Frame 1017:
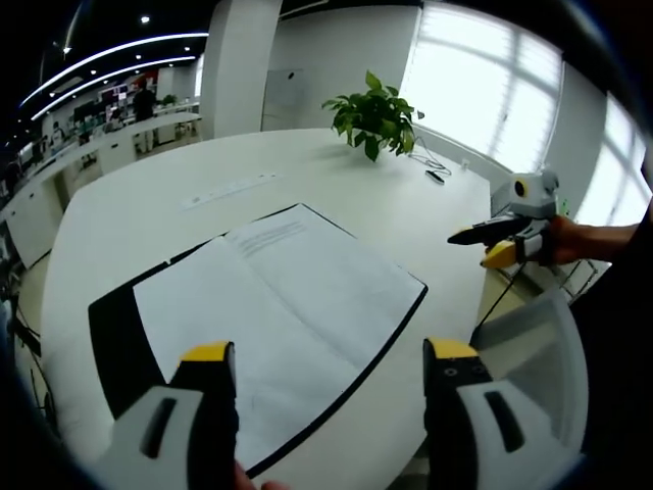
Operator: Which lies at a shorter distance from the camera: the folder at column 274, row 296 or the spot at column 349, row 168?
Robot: The folder at column 274, row 296
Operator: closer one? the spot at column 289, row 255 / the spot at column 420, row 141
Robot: The spot at column 289, row 255
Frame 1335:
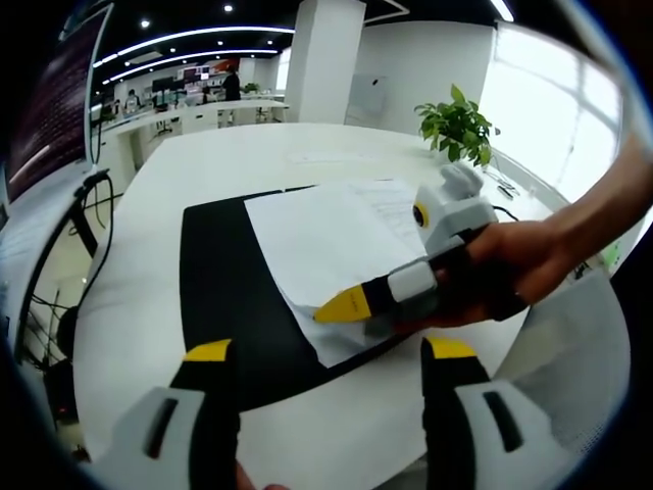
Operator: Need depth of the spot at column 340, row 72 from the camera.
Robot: 2.243 m
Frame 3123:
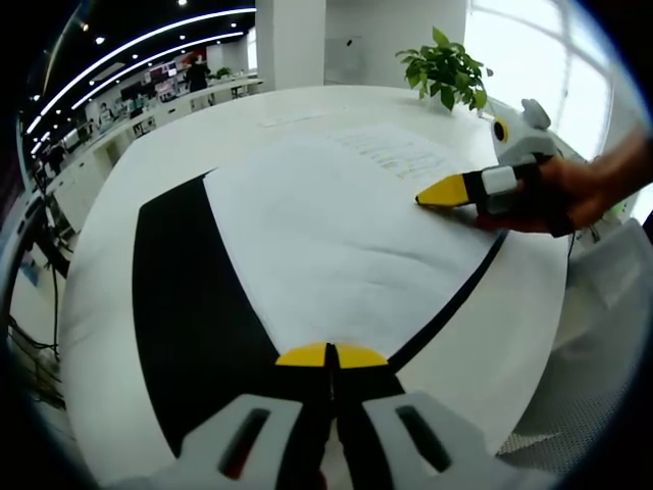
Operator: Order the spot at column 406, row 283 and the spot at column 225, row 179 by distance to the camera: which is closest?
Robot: The spot at column 406, row 283
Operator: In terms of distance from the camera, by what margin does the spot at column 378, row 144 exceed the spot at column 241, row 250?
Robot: 0.138 m
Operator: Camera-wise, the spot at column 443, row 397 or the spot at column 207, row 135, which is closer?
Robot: The spot at column 443, row 397
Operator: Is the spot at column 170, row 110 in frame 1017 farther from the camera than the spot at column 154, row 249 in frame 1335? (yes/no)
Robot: Yes
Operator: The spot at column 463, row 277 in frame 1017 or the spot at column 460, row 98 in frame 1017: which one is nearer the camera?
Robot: The spot at column 463, row 277 in frame 1017
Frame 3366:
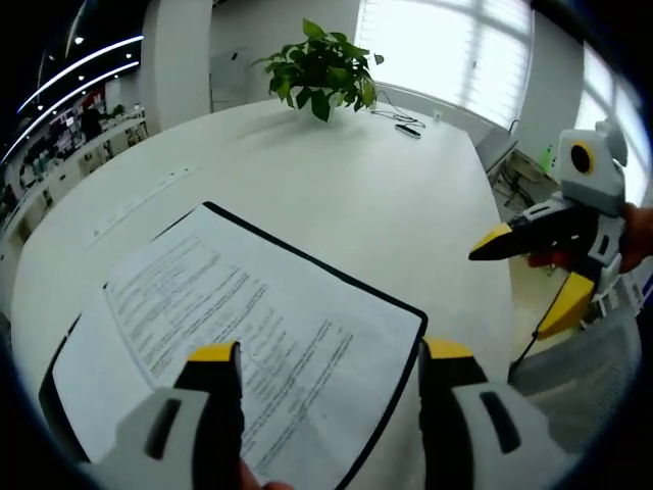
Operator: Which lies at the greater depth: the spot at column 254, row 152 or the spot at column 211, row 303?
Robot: The spot at column 254, row 152
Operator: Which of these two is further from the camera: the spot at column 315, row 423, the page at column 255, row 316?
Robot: The page at column 255, row 316
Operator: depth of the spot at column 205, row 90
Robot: 1.863 m
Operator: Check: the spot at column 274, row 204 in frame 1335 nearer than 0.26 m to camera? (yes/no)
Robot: No
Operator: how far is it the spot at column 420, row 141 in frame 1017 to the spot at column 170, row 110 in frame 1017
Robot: 4.910 m
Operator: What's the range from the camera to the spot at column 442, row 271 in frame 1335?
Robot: 0.148 m
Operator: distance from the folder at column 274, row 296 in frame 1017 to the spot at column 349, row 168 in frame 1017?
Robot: 0.589 m
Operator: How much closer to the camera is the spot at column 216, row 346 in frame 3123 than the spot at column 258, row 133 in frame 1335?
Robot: 0.632 m
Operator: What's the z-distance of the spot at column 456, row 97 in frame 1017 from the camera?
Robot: 1.582 m
